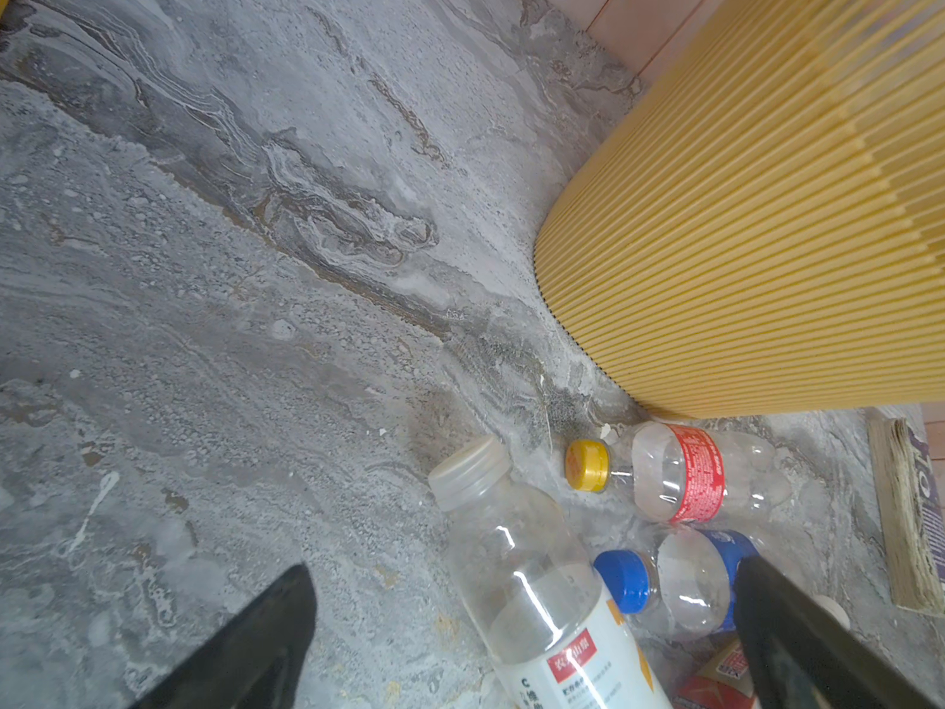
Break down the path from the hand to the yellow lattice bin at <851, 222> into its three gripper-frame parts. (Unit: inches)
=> 5.0 to the right, 2.1 up, 3.9 forward
